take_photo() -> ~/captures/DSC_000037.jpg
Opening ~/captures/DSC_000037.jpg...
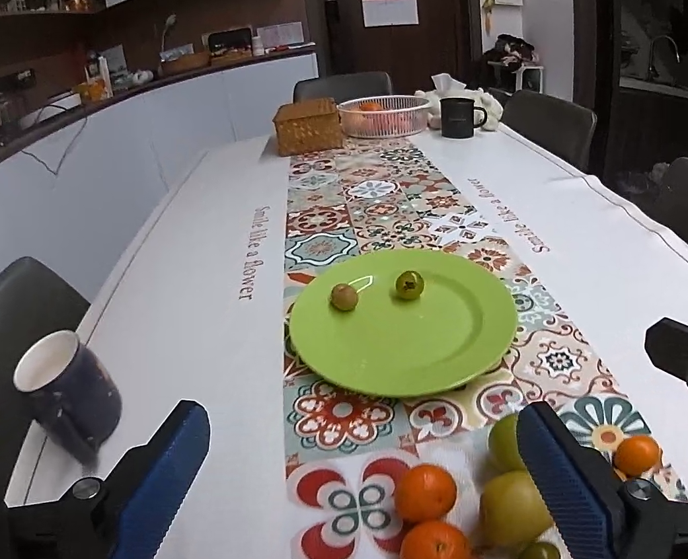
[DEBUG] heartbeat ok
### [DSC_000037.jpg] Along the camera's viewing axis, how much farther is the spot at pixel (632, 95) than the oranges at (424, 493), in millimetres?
1378 mm

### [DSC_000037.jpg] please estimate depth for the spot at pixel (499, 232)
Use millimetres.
530 mm

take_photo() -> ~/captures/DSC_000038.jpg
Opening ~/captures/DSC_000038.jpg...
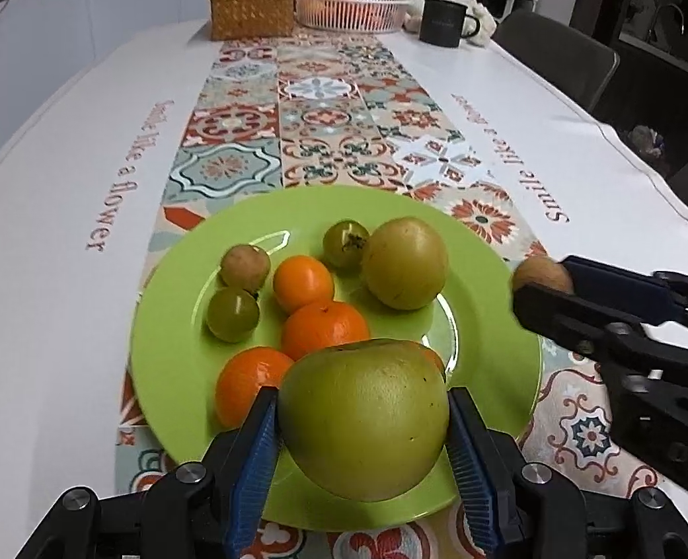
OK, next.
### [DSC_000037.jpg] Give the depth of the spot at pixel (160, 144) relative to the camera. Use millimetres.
1883 mm

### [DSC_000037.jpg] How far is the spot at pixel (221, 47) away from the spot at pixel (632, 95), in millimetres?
2189 mm

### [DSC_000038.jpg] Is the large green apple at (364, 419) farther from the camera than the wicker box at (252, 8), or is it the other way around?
the wicker box

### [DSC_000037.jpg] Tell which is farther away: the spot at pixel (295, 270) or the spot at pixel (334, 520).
the spot at pixel (295, 270)

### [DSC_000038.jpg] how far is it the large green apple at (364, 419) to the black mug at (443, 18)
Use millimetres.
797 mm

